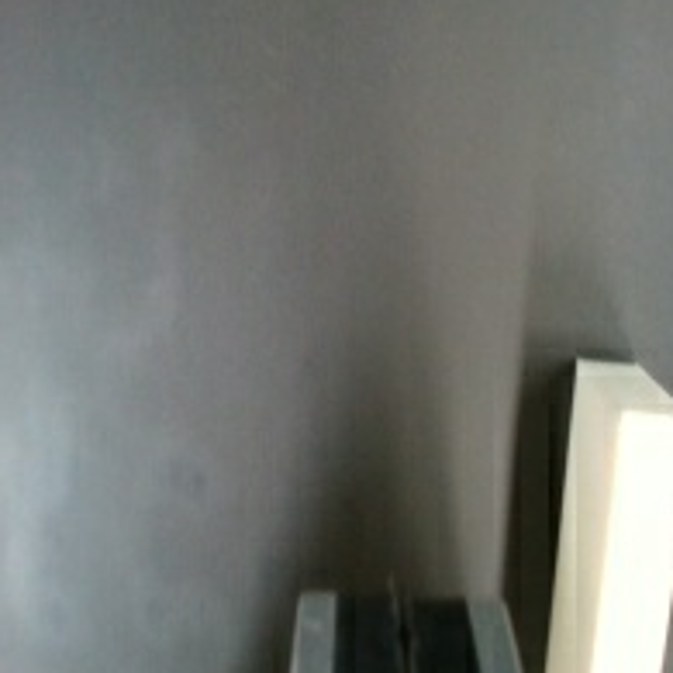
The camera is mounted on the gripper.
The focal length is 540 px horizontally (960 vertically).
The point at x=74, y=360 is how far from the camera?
The depth is 6.8 inches.

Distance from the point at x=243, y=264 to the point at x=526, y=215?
Close to 3.4 inches.

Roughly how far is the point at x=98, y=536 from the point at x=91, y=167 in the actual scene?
Just about 2.6 inches.

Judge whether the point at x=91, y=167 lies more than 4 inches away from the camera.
yep

